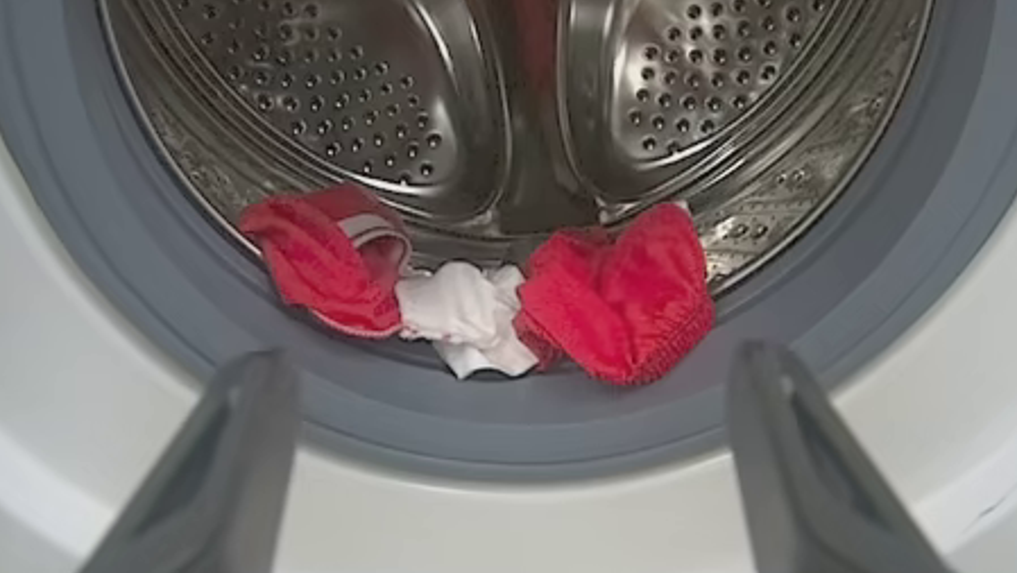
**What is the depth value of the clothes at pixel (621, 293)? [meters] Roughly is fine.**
Maybe 0.44 m.

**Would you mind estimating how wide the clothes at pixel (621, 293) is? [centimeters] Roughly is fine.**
Roughly 8 cm.

